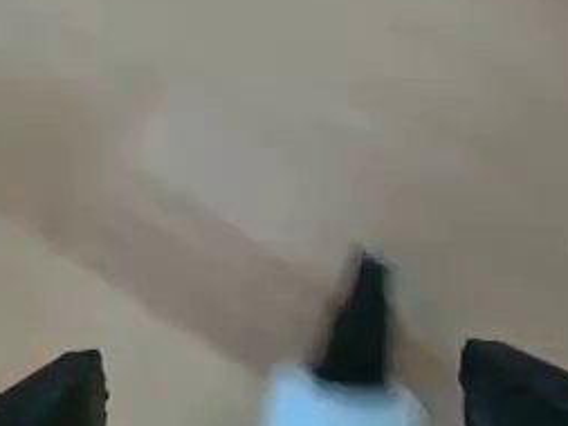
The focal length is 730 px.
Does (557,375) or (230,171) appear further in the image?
(230,171)

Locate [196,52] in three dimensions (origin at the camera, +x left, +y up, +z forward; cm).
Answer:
(1.8, 3.2, 14.4)

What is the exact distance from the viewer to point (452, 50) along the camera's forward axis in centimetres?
13.0

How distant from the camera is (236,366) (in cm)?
14.6

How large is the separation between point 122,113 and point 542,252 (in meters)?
0.09

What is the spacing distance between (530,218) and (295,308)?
0.04m

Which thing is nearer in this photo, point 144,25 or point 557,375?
point 557,375

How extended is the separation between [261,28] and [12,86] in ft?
0.20

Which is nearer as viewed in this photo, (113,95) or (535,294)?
(535,294)

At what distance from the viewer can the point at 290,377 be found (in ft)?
0.44

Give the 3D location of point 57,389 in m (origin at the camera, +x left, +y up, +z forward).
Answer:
(0.028, -0.021, 0.085)

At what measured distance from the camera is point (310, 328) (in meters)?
0.14

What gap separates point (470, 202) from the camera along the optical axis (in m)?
0.13

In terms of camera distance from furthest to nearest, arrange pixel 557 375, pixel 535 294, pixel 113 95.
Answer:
pixel 113 95 → pixel 535 294 → pixel 557 375

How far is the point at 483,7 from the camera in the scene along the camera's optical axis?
0.420ft

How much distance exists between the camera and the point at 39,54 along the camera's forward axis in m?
0.15

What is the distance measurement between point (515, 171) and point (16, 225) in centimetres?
10.5

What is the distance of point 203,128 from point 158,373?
52 millimetres

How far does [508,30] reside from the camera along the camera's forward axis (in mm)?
127

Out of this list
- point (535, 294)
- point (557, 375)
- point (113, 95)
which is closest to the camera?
point (557, 375)

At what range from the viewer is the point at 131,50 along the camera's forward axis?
149mm

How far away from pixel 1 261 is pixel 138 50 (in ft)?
0.19

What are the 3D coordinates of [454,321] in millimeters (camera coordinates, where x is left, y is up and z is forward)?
(-30, -19, 133)
